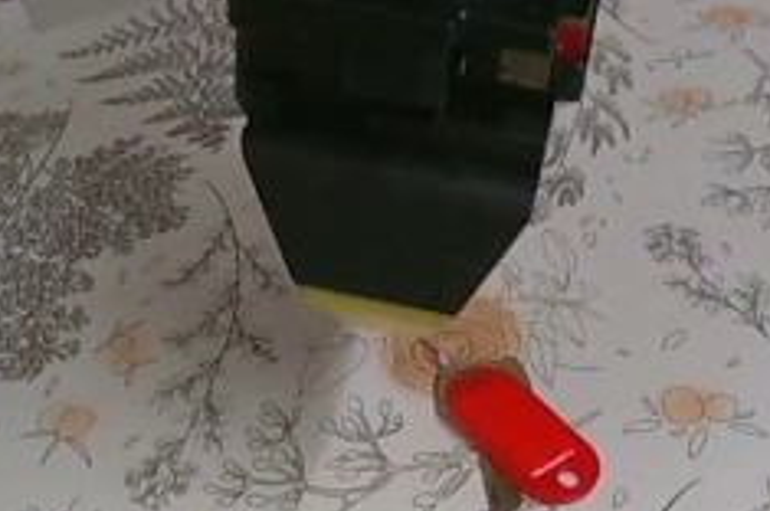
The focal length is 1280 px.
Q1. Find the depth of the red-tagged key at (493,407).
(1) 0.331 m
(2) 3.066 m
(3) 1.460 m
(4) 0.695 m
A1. (1)

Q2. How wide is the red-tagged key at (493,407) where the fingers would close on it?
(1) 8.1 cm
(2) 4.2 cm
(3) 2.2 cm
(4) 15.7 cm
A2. (3)

